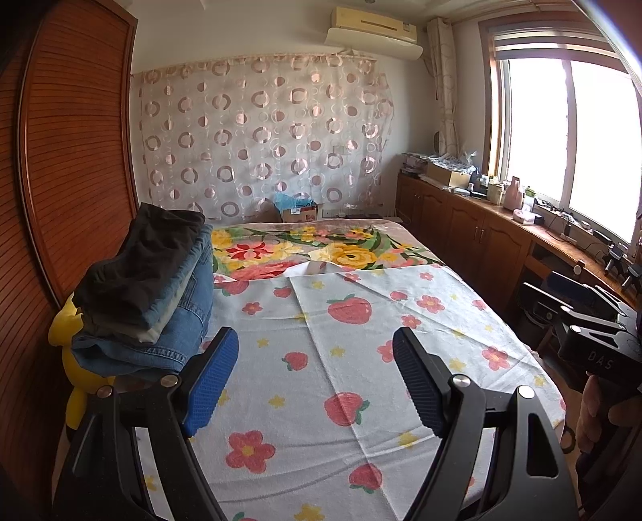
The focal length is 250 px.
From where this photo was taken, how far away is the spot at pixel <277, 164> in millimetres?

About 1980 millimetres from the camera.

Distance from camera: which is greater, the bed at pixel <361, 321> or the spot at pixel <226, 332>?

the bed at pixel <361, 321>

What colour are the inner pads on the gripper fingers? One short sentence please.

The visible inner pad is blue.

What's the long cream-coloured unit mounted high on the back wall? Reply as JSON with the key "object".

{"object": "air conditioner"}

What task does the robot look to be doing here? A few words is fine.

handling folded clothes on a bed

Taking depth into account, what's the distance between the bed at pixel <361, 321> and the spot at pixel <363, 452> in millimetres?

I get 224 millimetres.

